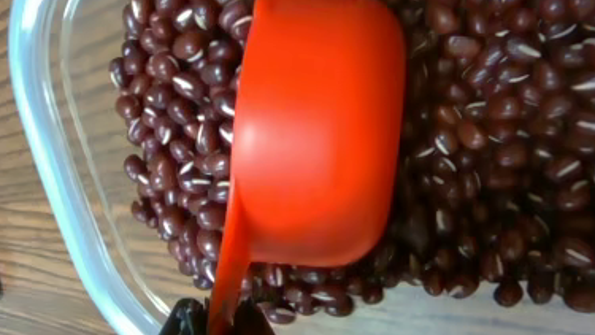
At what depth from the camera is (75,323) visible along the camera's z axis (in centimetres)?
27.1

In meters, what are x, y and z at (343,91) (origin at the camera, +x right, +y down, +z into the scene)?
(0.008, -0.014, 0.094)

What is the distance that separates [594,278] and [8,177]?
250 mm

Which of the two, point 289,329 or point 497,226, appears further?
point 289,329

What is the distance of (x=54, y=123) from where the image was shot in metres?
0.117

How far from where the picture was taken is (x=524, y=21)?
10.4 centimetres

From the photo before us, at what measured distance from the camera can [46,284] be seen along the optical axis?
0.885 feet

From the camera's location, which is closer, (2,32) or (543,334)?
(543,334)

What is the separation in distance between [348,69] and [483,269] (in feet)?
0.187

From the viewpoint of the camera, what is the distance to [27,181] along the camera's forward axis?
0.803 ft

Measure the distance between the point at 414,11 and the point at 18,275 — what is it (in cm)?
26.6

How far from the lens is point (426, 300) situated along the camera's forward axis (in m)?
0.178

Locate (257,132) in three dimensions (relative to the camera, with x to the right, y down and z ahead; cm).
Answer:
(-0.8, -0.6, 9.4)

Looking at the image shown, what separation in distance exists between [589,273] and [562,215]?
0.039ft

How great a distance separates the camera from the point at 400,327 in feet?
0.610

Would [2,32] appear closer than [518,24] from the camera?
No

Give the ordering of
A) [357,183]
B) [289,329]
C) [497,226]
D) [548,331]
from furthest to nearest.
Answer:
1. [289,329]
2. [548,331]
3. [497,226]
4. [357,183]

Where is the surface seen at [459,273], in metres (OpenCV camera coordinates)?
(0.035, 0.023, 0.122)

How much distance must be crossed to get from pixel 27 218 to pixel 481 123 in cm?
23.3

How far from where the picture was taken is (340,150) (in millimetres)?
94

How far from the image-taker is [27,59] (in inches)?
4.29

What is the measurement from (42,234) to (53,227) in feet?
0.037

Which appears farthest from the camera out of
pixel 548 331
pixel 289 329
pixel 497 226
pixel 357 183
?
pixel 289 329
